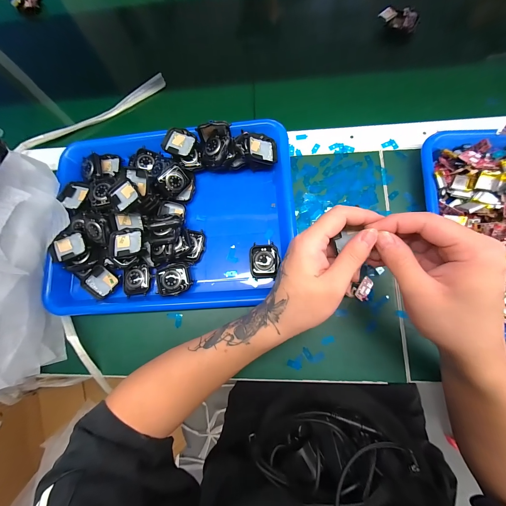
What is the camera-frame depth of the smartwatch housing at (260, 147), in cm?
31.4
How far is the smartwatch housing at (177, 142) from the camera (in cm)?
32.4
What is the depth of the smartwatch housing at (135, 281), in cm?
31.0
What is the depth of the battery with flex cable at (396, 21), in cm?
36.2
